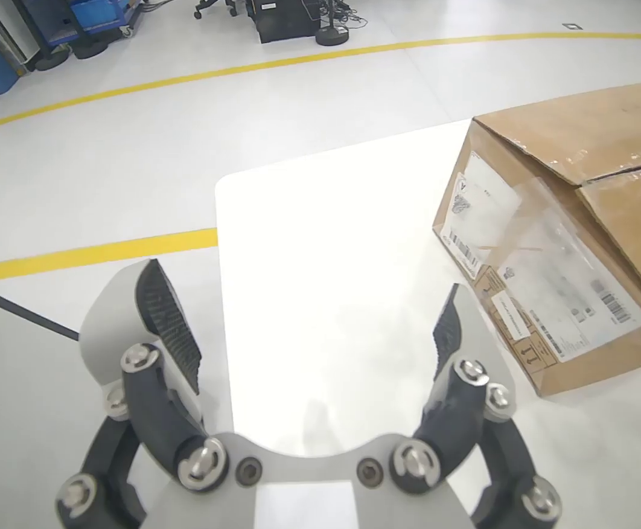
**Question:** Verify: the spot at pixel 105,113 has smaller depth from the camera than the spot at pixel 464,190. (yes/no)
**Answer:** no

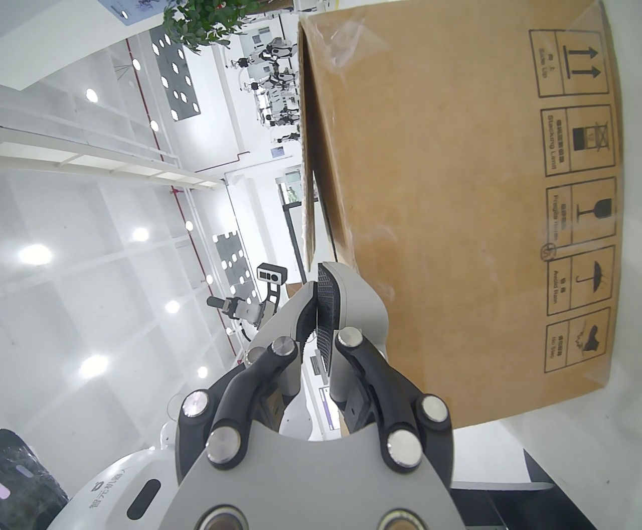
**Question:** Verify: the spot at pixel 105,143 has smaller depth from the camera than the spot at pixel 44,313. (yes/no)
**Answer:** no

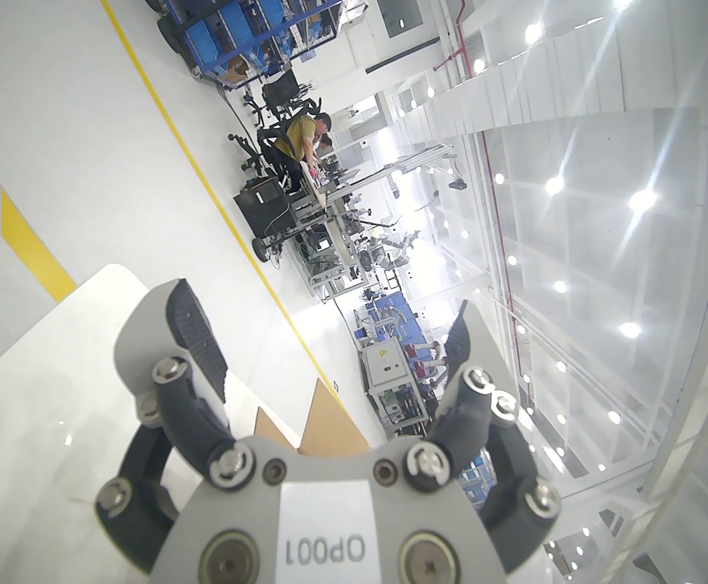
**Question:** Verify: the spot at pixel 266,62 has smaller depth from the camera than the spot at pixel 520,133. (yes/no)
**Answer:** yes

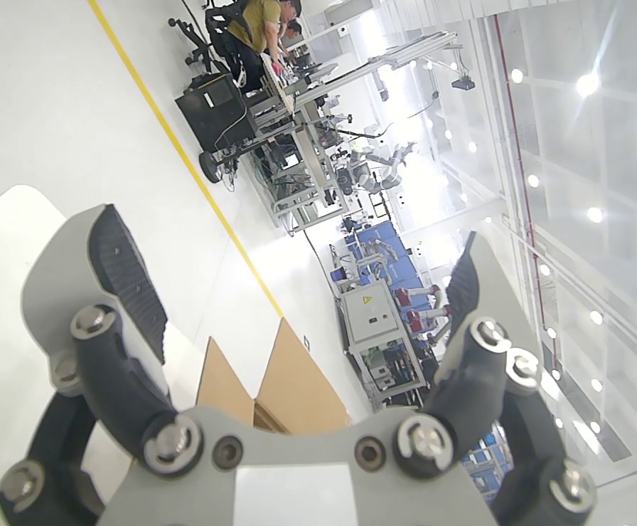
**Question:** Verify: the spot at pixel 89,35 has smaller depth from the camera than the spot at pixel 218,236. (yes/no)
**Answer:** yes

